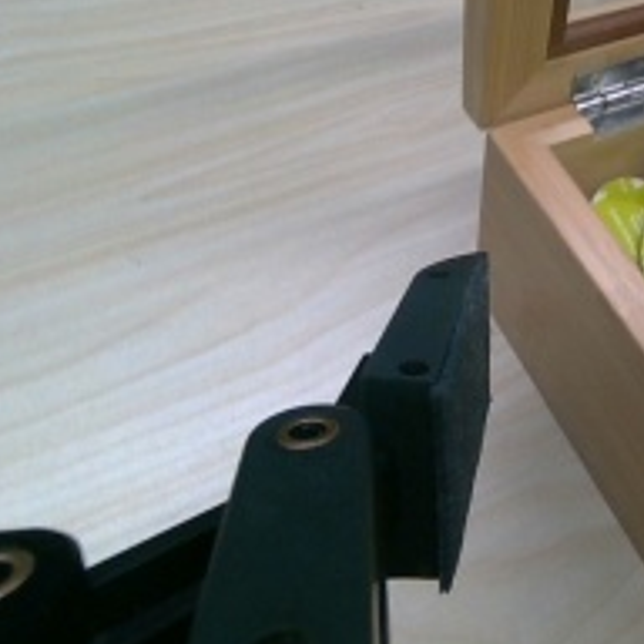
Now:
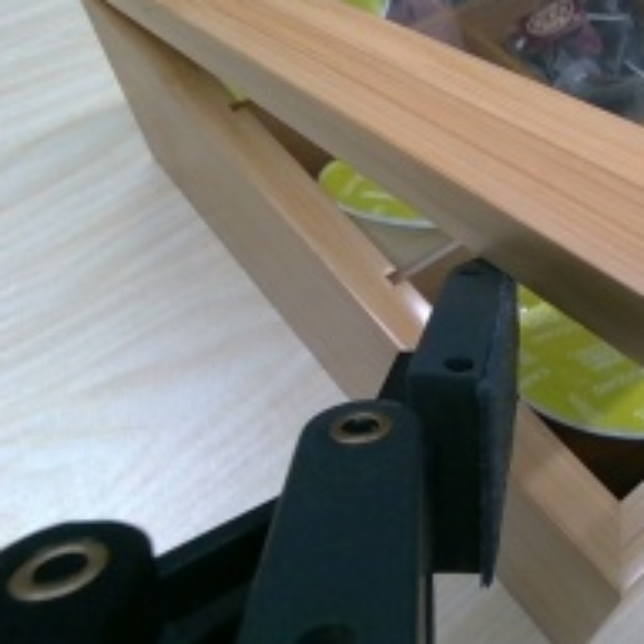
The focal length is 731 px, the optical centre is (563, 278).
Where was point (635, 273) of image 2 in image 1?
out of view
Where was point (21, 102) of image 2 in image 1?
[349, 199]
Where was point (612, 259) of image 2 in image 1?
out of view
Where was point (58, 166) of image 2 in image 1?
[386, 284]
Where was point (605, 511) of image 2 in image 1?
out of view
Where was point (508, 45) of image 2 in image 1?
out of view
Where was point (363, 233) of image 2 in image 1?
out of view
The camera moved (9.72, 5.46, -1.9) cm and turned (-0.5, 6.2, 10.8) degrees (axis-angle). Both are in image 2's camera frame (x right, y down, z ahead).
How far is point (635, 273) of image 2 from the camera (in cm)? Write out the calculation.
In image 1: out of view, so can't triangulate
Estimated depth ≈ 7.8 cm
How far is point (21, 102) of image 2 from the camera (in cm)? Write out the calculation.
In image 1: (349, 199)
Lens distortion: too large to triangulate
Estimated depth ≈ 28.0 cm
